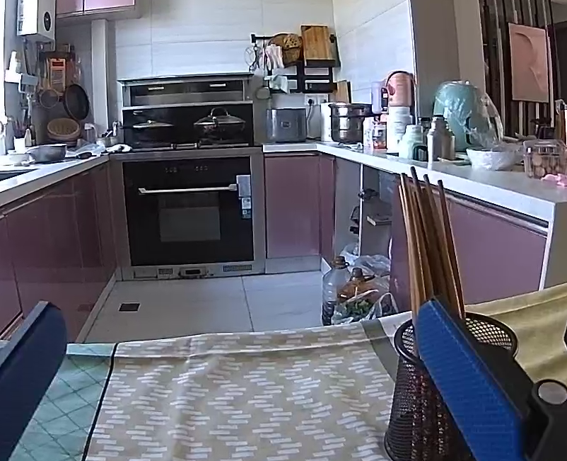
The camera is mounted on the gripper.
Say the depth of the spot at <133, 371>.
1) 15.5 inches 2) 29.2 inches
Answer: 1
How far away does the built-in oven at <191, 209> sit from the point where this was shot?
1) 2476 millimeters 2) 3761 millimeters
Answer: 1
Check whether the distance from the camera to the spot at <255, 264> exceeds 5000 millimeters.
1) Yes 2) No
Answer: 2
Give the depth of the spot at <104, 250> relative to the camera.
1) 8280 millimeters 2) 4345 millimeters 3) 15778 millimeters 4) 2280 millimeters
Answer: 4
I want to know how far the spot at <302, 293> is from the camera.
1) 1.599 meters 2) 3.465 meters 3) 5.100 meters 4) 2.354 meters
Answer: 4
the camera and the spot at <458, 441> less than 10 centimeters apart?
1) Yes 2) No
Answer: 2
